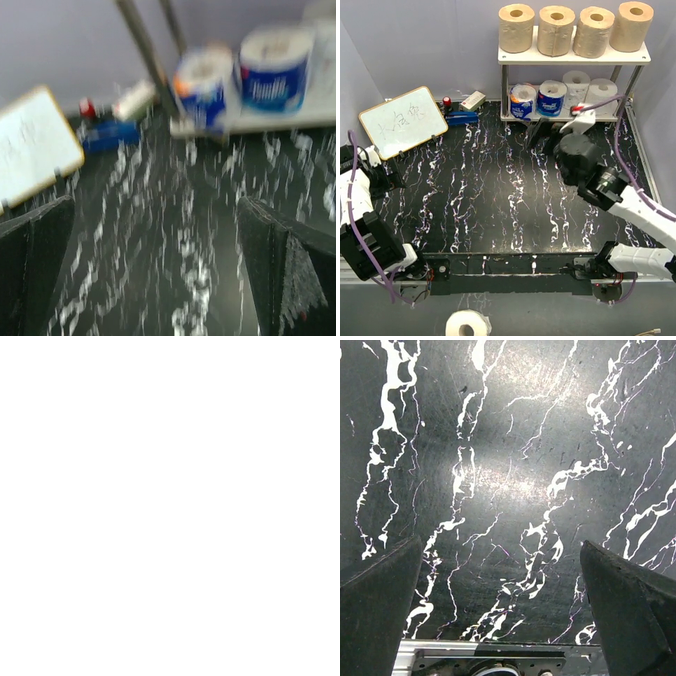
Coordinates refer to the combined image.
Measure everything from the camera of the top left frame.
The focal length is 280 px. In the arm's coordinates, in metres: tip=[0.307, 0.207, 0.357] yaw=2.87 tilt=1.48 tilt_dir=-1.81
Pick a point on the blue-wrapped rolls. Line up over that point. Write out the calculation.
Blue-wrapped rolls: pixel (202, 87)
Going straight down, the gripper lands at: (241, 298)
Offset right in the image ≈ 0.006 m (as if seen from straight overhead; perspective puts the point's pixel left of the landing spot)
Offset up in the image ≈ 0.273 m
Image right, in the arm's axes = (cos(yaw), sin(yaw)) = (cos(2.87), sin(2.87)) = (-0.963, 0.268)
Image up, in the arm's axes = (-sin(yaw), cos(yaw)) = (-0.268, -0.963)
Move = offset right · image right + offset up · image up = 0.006 · (-0.963, 0.268) + 0.273 · (-0.268, -0.963) = (-0.079, -0.261) m
Goal = tip + move = (0.307, 0.207) + (-0.079, -0.261) = (0.228, -0.054) m
Distance to move = √((-0.079)² + (-0.261)²) = 0.273 m
Lined up before the move (within 0.02 m)? 0.273 ≥ 0.02, so no
